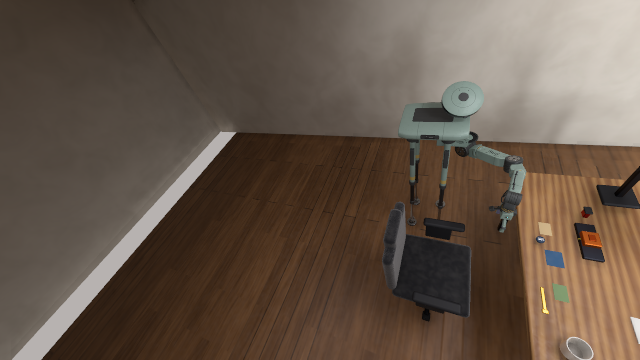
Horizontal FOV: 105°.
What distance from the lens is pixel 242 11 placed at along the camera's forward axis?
2.980 m

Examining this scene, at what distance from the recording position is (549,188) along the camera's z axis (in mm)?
1739

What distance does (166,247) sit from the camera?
3.357 meters

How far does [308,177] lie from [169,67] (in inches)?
116.48

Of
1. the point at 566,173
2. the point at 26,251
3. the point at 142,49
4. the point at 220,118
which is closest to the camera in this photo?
the point at 566,173

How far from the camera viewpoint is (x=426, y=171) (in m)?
3.047

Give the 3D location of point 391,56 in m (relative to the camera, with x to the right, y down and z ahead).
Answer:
(0.794, -1.371, 2.745)

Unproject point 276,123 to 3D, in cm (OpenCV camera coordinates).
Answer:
(-75.2, -97.6, 427.4)

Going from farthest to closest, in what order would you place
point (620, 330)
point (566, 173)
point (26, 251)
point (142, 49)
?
1. point (142, 49)
2. point (26, 251)
3. point (566, 173)
4. point (620, 330)

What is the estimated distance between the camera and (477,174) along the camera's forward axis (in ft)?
9.278

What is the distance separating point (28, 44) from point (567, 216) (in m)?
5.158

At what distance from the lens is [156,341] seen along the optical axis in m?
2.526

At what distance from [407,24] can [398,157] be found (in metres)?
1.526

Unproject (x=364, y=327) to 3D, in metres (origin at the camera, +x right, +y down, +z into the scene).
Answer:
(0.382, 1.266, 2.123)

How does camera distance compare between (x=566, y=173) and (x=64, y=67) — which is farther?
(x=64, y=67)

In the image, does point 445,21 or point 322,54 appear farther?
point 322,54

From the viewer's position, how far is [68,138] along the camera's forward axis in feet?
9.994

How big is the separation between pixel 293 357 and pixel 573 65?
3.583m

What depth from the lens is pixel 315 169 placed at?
3600mm

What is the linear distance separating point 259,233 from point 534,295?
260.0 cm

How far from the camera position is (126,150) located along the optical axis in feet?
11.872

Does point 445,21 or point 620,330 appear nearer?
point 620,330

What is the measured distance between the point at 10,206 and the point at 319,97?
12.331ft
